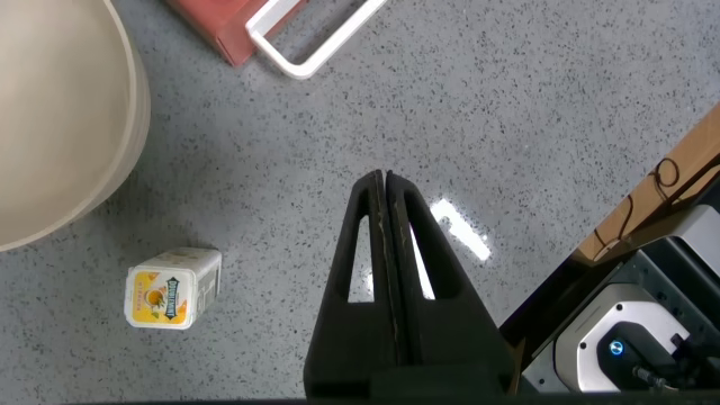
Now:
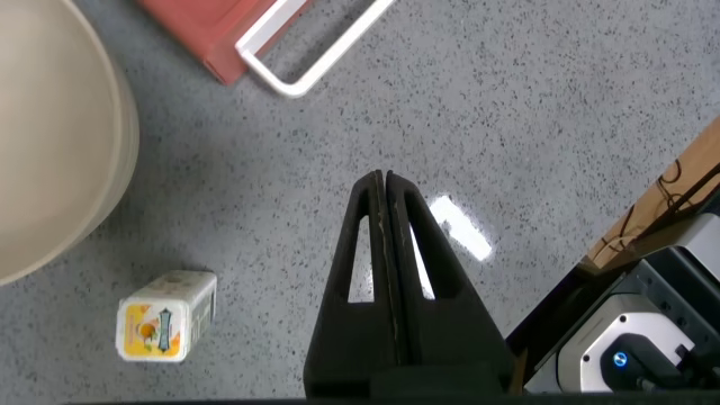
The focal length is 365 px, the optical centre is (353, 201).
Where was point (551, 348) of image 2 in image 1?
[549, 335]
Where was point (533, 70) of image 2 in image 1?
[533, 59]
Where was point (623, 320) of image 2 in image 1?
[620, 308]
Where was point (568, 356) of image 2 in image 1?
[565, 343]
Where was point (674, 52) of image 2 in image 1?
[670, 45]
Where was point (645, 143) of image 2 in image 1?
[641, 133]
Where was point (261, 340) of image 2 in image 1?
[263, 318]
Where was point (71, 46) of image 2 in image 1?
[87, 23]
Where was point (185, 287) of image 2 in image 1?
[191, 259]
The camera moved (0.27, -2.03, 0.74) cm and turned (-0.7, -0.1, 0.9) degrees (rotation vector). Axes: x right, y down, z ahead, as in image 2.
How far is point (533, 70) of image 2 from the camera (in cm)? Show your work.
Match in image 1: (533, 59)
Lens distortion: small
Without the rotation = (533, 59) rotated by (0.7, 0.1, -0.9) degrees = (532, 51)
Parallax in y = 51 - 70 = -19 px
Pixels from centre = 51 - 201 = -150 px
Depth = (focal length * move down - pixels from centre * move ahead) / parallax = (365 * (-2.03) - (-150) * 0.74) / (-19) = (-740.95 - (-111)) / (-19) = -629.95 / (-19) = 33.2 cm
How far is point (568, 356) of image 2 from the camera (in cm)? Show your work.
Match in image 1: (565, 343)
Lens distortion: small
Without the rotation = (565, 343) rotated by (0.7, 0.1, -0.9) degrees = (567, 335)
Parallax in y = 335 - 356 = -21 px
Pixels from centre = 335 - 201 = 134 px
Depth = (focal length * move down - pixels from centre * move ahead) / parallax = (365 * (-2.03) - 134 * 0.74) / (-21) = (-740.95 - 99.16) / (-21) = -840.11 / (-21) = 40.0 cm
